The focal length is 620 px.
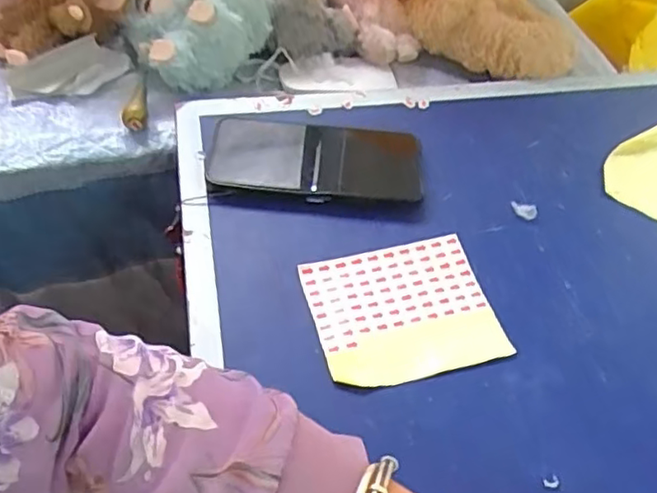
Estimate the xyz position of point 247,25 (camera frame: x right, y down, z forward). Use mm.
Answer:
(-74, -202, 563)

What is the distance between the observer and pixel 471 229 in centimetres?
46.7

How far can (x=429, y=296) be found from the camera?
0.426 metres

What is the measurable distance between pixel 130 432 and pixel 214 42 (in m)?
0.367

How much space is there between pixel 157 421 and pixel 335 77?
1.280 feet

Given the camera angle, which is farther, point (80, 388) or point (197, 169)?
point (197, 169)

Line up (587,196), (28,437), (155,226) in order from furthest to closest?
(155,226), (587,196), (28,437)

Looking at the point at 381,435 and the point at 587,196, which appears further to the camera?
the point at 587,196

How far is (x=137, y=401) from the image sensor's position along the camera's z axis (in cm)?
29.6

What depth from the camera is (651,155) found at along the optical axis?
0.529 meters

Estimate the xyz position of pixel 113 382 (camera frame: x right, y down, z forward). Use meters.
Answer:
(-0.103, 0.066, 0.298)

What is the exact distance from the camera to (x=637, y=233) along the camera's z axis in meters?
0.485

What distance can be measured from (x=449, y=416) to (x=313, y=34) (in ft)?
1.296

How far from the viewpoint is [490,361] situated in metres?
0.398

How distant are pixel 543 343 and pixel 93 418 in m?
0.282

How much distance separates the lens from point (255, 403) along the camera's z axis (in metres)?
0.306

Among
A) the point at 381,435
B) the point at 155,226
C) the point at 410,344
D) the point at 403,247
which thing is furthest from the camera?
the point at 155,226

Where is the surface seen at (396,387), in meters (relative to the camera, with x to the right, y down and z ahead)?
(0.042, 0.087, 0.383)

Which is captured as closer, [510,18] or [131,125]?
[131,125]

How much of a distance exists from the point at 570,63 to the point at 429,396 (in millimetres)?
391

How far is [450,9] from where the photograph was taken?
59.2 cm

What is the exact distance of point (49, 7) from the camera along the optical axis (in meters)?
0.539

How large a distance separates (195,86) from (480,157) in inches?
10.35
